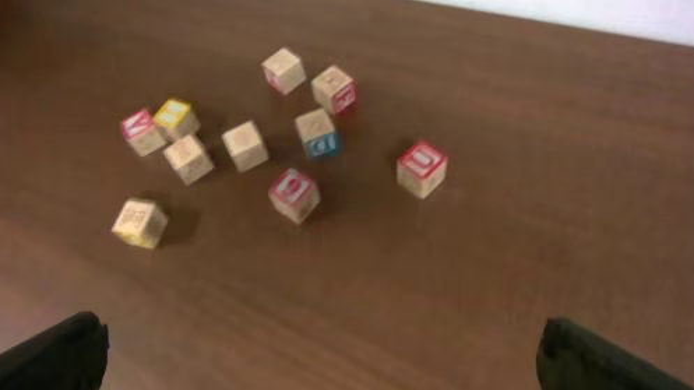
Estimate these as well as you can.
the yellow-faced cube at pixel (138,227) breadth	0.038 metres.
